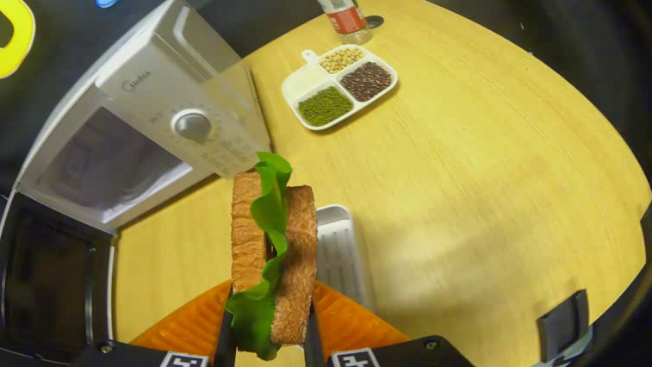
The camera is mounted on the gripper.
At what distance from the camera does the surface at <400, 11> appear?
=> 42.7 cm.
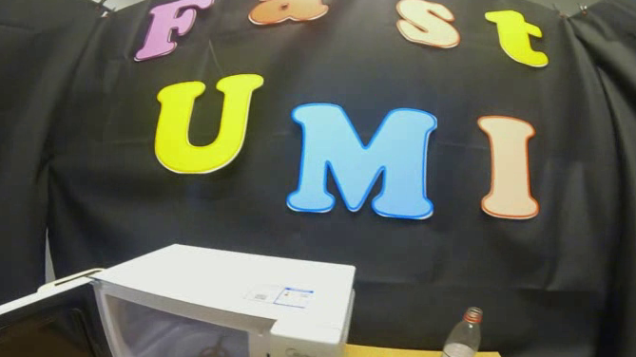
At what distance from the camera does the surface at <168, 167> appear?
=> 80.2 cm.
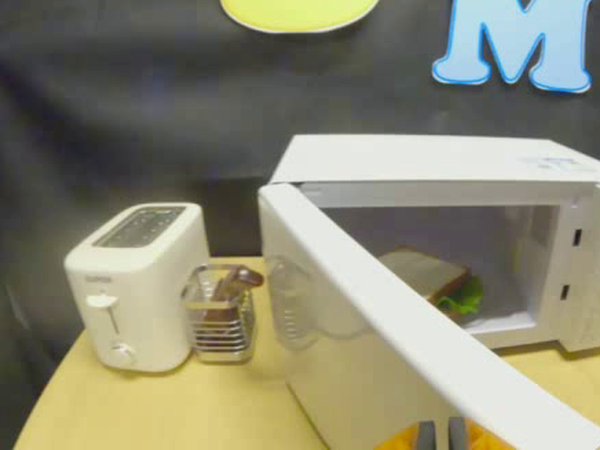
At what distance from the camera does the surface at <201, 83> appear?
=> 77.5 cm.
